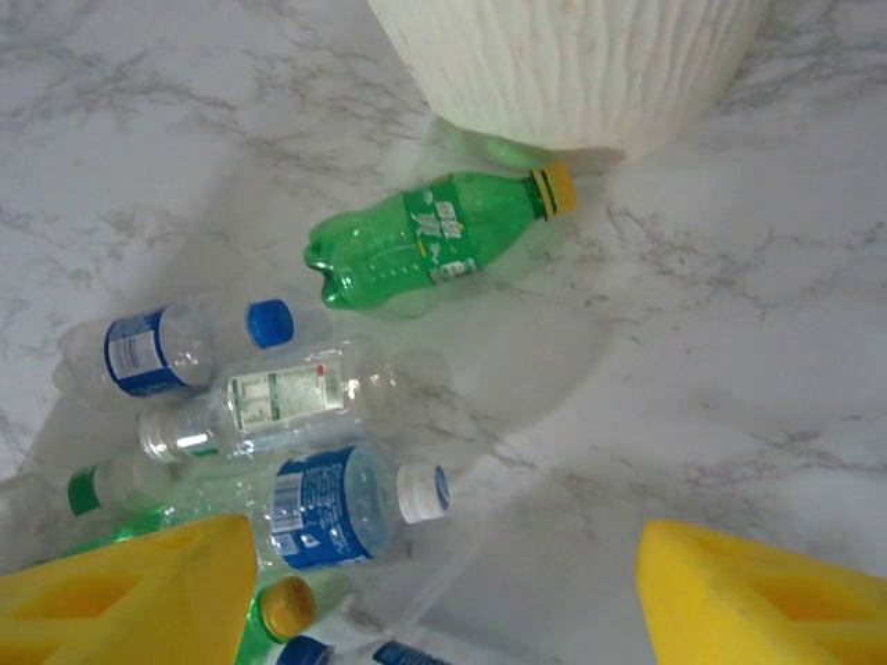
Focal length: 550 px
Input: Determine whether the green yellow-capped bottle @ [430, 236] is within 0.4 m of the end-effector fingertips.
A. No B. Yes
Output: B.
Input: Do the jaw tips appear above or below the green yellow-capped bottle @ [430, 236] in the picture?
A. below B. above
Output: A.
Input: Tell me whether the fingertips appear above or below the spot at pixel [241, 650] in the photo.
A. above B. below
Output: A.
